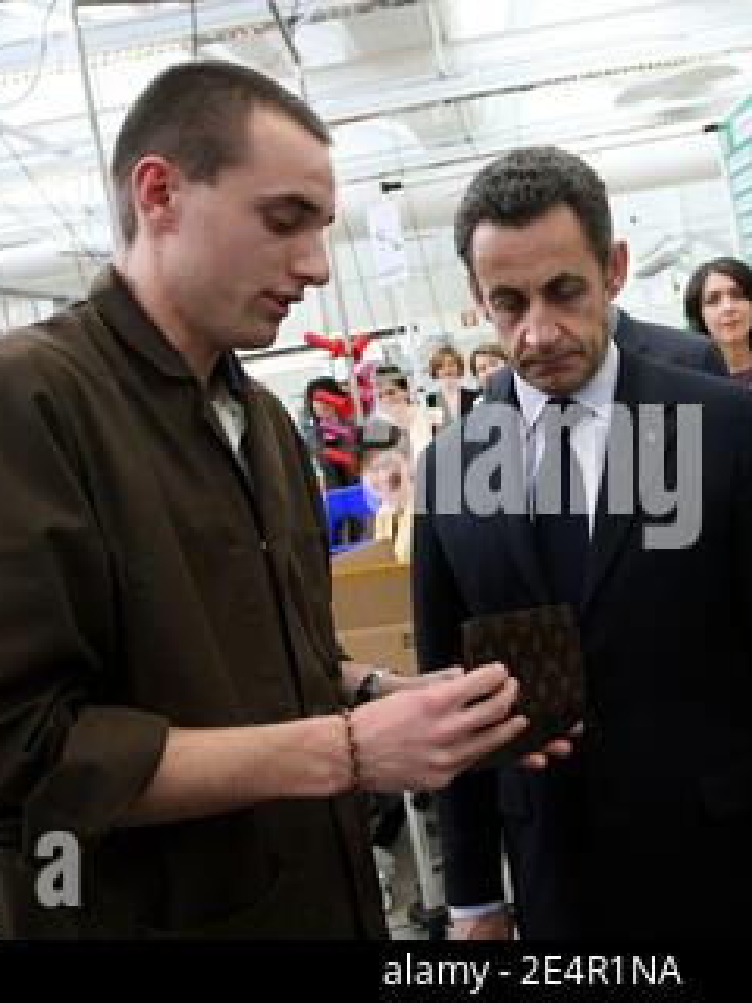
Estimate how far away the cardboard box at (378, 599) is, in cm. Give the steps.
Endpoints: (370, 541), (378, 666)
Physical span ~ 31.8 cm
Apparent span = sqrt((378 - 370)**2 + (666 - 541)**2) = 125 px
Focal length ~ 1050 px
Distance from the camera = focal length * physical span / apparent span = 1050 * 31.8 / 125 = 267.1 cm
